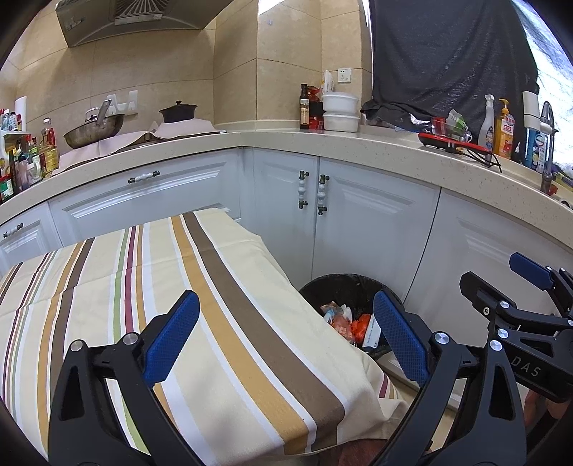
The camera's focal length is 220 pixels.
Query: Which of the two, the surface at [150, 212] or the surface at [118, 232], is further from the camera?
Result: the surface at [150, 212]
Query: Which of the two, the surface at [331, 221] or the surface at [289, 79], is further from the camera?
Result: the surface at [289, 79]
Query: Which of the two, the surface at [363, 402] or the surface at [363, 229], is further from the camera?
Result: the surface at [363, 229]
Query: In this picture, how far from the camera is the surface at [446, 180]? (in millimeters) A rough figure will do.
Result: 323 mm
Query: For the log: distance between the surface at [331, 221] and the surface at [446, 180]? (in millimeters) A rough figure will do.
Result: 351 mm
